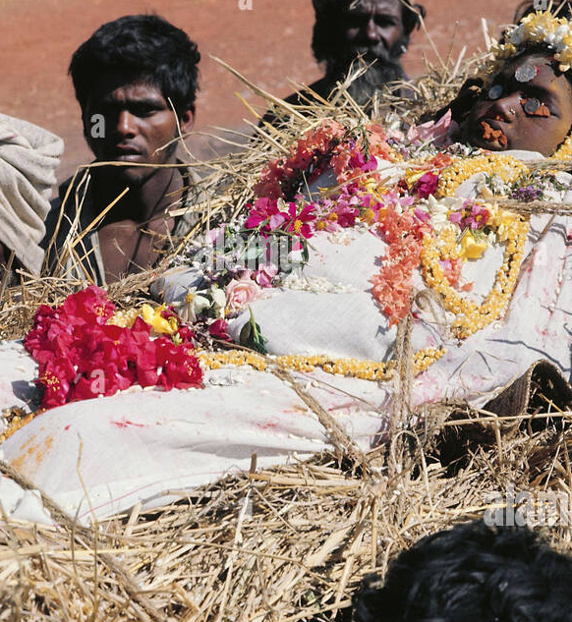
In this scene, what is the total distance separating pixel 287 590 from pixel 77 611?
1.56 ft

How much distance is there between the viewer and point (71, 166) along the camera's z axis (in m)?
8.06

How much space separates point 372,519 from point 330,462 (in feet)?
0.98

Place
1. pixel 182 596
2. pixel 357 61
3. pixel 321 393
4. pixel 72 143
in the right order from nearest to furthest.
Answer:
pixel 182 596, pixel 321 393, pixel 357 61, pixel 72 143

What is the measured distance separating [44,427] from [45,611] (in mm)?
590

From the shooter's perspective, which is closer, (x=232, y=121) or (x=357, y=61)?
(x=357, y=61)

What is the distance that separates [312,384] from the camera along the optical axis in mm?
3572

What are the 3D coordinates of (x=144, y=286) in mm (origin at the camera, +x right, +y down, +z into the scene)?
(-390, -68, 4151)

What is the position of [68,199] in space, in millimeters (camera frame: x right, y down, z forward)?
(-649, -331, 4471)

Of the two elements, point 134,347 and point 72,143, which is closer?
point 134,347

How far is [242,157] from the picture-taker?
4.77 metres

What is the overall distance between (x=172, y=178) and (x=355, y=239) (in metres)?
0.84

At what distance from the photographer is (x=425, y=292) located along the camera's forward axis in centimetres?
376

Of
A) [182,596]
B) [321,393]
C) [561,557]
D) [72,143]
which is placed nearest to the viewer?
[561,557]

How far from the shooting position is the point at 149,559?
123 inches

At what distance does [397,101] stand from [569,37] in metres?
0.83

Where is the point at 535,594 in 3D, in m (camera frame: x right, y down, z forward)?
(0.38, 0.43, 2.31)

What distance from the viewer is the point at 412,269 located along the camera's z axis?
3776 millimetres

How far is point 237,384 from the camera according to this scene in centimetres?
352

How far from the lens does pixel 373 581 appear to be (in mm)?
2972

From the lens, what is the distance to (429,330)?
12.2 ft

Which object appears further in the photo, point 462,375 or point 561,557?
point 462,375

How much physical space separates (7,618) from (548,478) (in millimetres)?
1237
